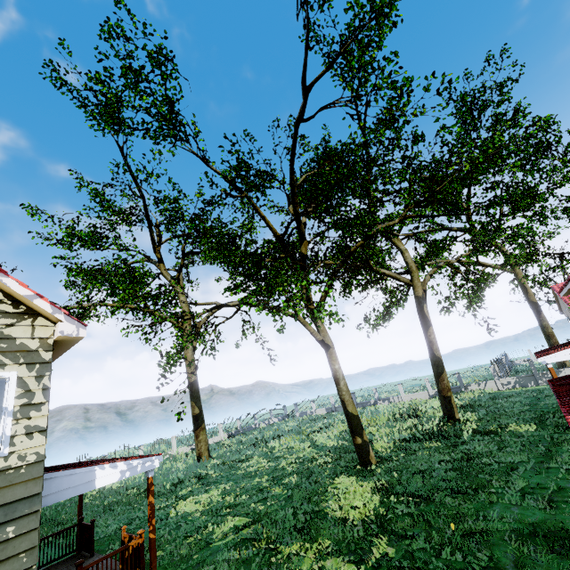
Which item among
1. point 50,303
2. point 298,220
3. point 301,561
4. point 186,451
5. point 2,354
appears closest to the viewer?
point 2,354

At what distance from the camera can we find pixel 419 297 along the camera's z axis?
20750mm

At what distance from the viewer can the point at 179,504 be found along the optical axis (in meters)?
13.9

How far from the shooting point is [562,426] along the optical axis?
43.7 ft

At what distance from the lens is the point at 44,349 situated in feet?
18.8

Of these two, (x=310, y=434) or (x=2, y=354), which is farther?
(x=310, y=434)

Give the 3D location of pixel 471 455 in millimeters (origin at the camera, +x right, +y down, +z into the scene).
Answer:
(7800, 7130, 11914)

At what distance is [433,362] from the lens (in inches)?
766

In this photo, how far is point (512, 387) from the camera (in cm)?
2755

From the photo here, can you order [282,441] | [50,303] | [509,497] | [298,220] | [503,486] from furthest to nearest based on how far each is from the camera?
[282,441] → [298,220] → [503,486] → [509,497] → [50,303]

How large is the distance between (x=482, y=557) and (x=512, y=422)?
1243cm

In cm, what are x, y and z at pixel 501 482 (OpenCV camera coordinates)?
(682, 620, 896)

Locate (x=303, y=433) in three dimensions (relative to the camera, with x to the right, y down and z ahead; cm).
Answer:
(168, 1361, 2616)

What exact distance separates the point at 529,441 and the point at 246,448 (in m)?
20.9

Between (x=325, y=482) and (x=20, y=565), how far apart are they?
1089 centimetres

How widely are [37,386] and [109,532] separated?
37.6 feet

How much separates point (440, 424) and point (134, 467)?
17.7 m

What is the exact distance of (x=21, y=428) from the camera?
509cm

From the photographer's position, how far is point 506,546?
6.28 meters

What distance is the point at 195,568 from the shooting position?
26.9ft

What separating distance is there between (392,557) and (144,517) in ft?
41.1

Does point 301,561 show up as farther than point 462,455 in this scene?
No

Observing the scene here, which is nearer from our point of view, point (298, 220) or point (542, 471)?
point (542, 471)
